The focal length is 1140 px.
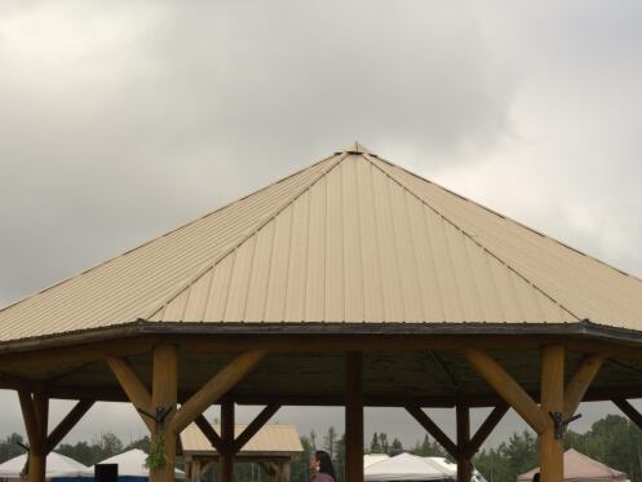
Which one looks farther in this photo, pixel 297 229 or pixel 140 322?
pixel 297 229

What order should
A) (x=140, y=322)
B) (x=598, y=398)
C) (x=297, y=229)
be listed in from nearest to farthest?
(x=140, y=322) < (x=297, y=229) < (x=598, y=398)

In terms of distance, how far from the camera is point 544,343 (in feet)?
40.9

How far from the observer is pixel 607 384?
62.4 ft

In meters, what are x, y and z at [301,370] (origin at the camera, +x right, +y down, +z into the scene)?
(-0.33, 2.18, 19.15)

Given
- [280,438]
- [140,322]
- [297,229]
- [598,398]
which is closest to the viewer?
[140,322]

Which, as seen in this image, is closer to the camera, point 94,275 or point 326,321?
point 326,321

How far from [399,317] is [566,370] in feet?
22.0

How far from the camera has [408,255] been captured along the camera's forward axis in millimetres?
14110

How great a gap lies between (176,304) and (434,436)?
9.86 metres

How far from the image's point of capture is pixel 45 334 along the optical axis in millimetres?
13351

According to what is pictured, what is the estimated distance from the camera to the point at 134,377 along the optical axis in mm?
12677

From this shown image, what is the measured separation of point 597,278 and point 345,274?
429 centimetres

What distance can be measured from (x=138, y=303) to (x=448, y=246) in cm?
400

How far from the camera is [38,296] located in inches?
659

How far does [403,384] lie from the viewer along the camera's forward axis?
68.0ft

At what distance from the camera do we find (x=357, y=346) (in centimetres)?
1269

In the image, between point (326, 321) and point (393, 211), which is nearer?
point (326, 321)

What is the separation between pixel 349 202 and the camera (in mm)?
15787

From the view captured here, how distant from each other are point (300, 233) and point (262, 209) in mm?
1491

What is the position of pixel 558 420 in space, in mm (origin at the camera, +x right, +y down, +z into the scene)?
(2582, 1949, 12238)

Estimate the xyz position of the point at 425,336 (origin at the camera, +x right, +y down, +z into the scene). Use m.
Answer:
(1.15, 1.05, 12.46)

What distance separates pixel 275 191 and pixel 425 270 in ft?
13.6
